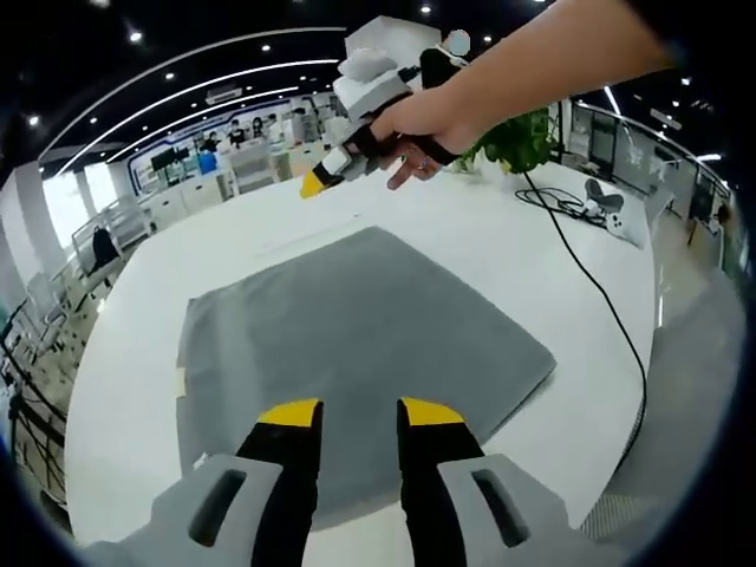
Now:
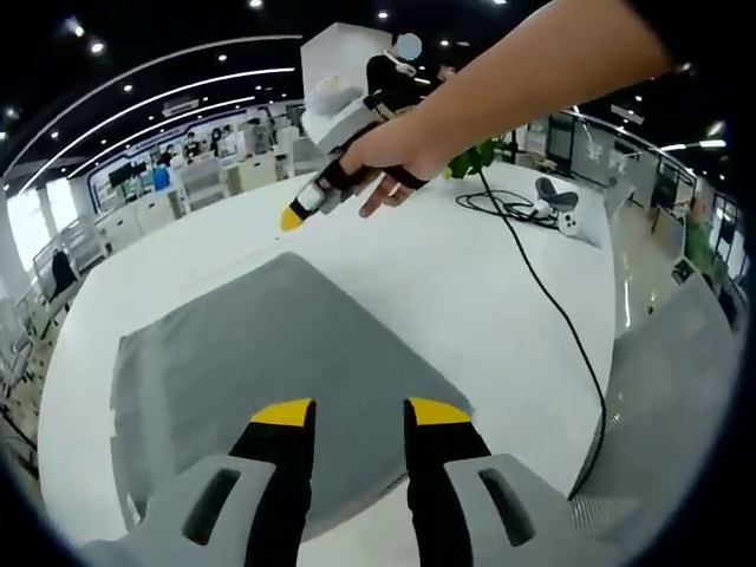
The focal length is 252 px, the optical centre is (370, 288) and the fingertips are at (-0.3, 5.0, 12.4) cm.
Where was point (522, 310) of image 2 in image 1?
[571, 301]
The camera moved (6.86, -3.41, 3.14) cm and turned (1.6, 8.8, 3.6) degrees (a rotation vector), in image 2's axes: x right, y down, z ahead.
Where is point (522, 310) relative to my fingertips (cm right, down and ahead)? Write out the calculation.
Match in image 1: (571, 301)
Lens distortion: too large to triangulate
Estimated depth: about 28.9 cm
Right of the camera: about 20.2 cm
Down from the camera: about 2.9 cm
Offset = (right, down, depth) - fingertips = (20.2, 2.9, 28.9) - (-0.3, 5.0, 12.4) = (20.5, -2.1, 16.5) cm
Is that point where the fingertips would close? no
